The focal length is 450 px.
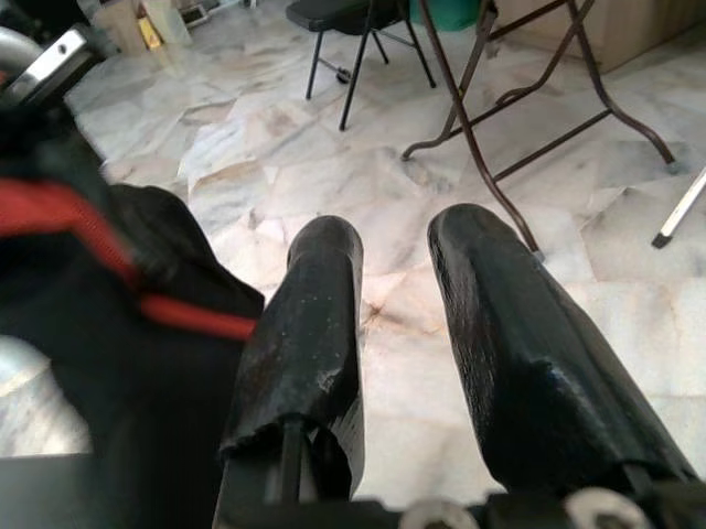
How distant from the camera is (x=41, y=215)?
0.184 m

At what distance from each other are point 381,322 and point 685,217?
0.743 m

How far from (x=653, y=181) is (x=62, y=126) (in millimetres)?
1303

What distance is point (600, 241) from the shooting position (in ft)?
3.402

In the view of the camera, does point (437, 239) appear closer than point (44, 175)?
Yes

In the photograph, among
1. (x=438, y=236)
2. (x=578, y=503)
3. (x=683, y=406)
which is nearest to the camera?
(x=578, y=503)

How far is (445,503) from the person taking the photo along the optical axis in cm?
6.5

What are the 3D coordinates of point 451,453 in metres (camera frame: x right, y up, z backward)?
(0.177, -0.359, -0.816)

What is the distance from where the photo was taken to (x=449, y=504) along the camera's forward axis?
65 mm

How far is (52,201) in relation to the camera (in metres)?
0.188

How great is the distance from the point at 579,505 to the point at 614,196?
1253mm

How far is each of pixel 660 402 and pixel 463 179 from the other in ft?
2.746

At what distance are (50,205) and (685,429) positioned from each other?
0.907 metres

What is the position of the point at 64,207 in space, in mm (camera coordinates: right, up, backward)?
(-126, 22, -190)

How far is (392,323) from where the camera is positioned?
107.7 cm

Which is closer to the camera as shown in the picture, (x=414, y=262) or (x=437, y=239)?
(x=437, y=239)

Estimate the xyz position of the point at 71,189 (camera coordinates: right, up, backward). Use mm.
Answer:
(-126, 31, -194)

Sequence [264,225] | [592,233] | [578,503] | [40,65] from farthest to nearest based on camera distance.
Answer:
[264,225], [592,233], [40,65], [578,503]

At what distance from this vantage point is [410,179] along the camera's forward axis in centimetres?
149.6

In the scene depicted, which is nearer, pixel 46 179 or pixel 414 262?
pixel 46 179

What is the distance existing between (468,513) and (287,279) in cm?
4.8

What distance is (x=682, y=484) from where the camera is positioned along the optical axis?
66 mm

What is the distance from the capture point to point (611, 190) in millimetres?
1154
